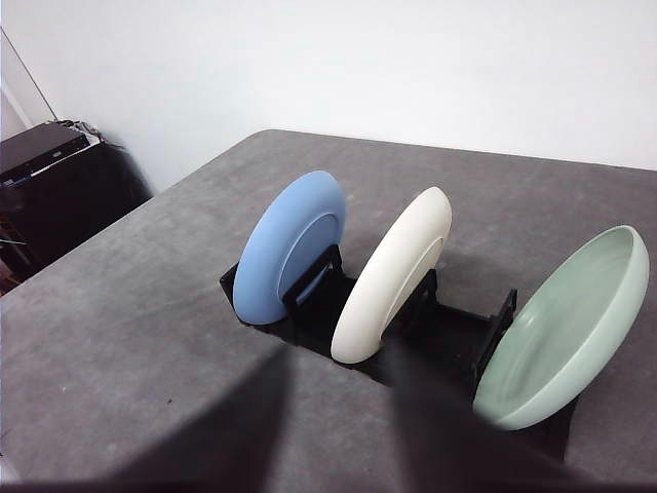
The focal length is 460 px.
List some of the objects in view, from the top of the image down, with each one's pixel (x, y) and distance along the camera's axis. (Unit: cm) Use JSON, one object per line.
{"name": "blue plate", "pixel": [308, 217], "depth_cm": 49.1}
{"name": "white plate", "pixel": [413, 245], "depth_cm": 39.8}
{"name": "green plate", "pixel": [579, 317], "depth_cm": 41.7}
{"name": "black dish rack", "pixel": [459, 343], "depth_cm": 50.6}

